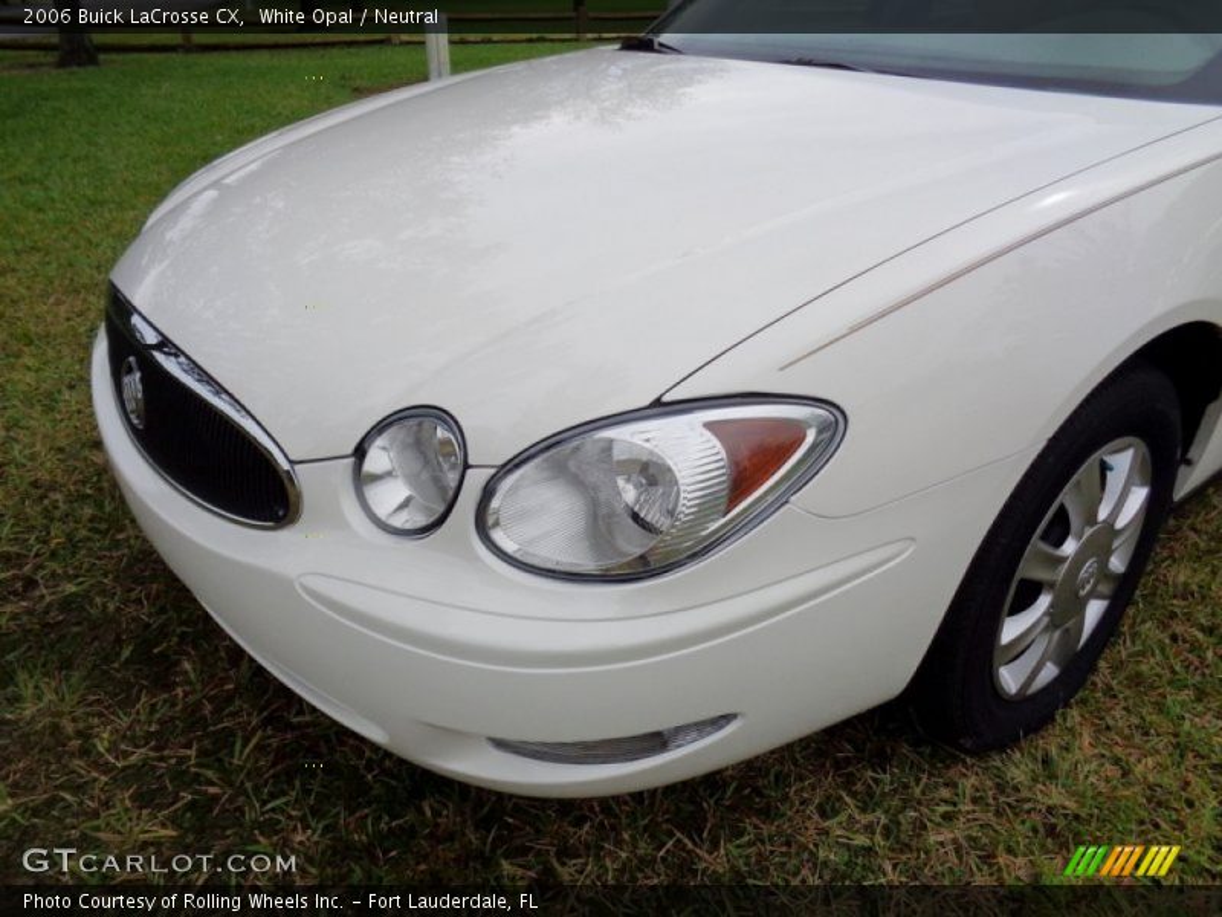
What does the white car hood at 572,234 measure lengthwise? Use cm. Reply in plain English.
The estimated length of the white car hood at 572,234 is 161.9 centimetres.
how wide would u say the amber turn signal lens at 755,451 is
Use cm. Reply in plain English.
To fit around the amber turn signal lens at 755,451, the fingers should spread 12.7 centimetres.
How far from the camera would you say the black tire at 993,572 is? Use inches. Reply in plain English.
From the lens, the black tire at 993,572 is about 80.8 inches away.
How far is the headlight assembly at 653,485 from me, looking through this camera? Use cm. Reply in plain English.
In this image, the depth of the headlight assembly at 653,485 is roughly 183.0 centimetres.
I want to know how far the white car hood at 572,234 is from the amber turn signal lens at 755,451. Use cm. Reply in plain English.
The vector from the white car hood at 572,234 to the amber turn signal lens at 755,451 has a length of 49.0 centimetres.
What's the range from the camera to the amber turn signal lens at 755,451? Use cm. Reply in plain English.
The amber turn signal lens at 755,451 sits 182.9 centimetres from the camera.
